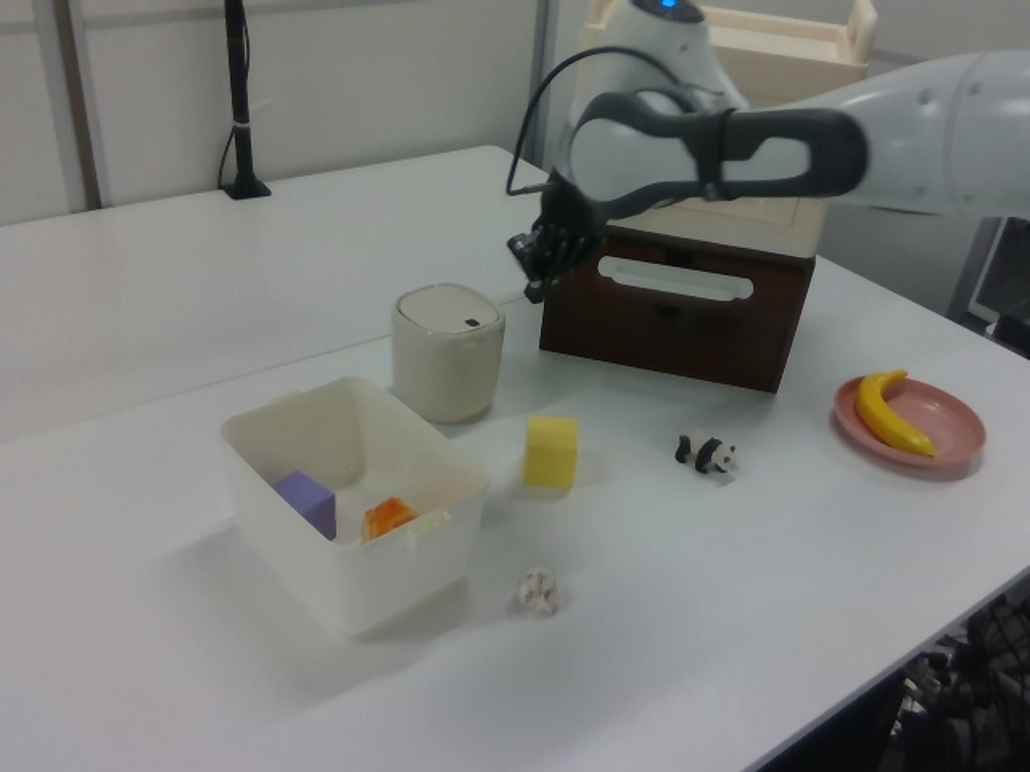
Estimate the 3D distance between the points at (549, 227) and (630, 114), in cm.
23.8
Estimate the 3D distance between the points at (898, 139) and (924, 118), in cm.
2.0
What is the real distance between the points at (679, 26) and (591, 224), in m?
0.220
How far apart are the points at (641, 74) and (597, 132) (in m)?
0.106
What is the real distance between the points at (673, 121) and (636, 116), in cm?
3.4
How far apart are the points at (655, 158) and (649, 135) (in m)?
0.018
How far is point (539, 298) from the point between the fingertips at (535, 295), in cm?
1.3
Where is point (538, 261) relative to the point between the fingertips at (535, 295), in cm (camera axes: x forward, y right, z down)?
-3.8, 0.3, -3.3
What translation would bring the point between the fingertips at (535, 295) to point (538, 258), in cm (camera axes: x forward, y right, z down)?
-4.2, 0.3, -3.6
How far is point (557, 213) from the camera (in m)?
0.984
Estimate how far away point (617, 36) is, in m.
0.855
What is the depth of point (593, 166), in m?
0.797
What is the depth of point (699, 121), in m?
0.736
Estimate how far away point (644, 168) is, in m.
0.772
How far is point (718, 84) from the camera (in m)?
0.840
